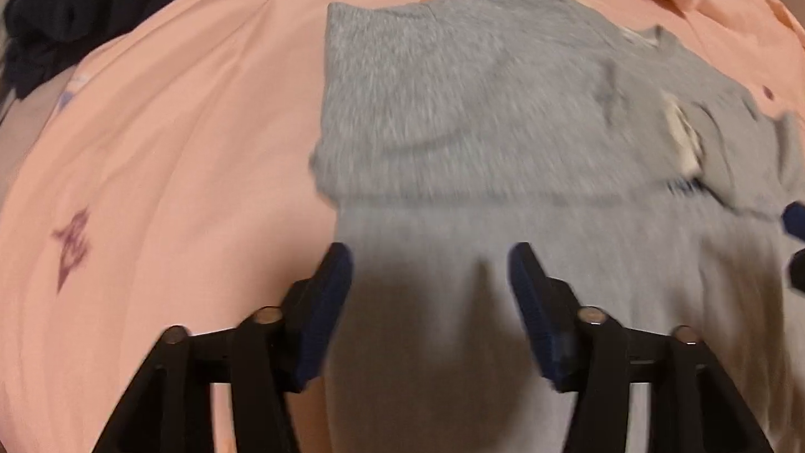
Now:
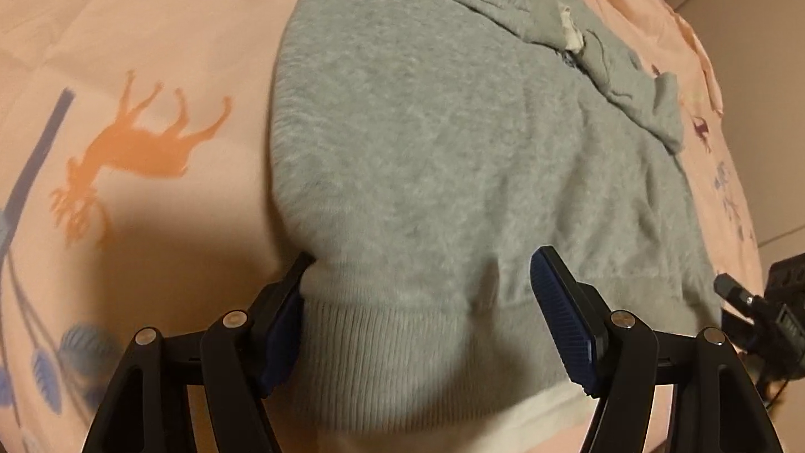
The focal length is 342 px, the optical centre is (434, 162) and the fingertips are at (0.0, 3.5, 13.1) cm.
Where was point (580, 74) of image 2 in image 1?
[701, 199]
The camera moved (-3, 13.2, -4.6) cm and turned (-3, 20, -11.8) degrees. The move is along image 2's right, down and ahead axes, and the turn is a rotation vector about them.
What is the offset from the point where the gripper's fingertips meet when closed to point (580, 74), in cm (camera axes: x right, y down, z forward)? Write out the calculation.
Match in image 1: (701, 199)
Lens distortion: too large to triangulate
Depth ≈ 29.8 cm
Right of the camera ≈ 14.0 cm
Down from the camera ≈ -8.4 cm
Offset = (right, down, depth) - fingertips = (14.0, -8.4, 29.8) - (0.0, 3.5, 13.1) = (14.0, -11.9, 16.7) cm
Would the fingertips close on that exact spot? no
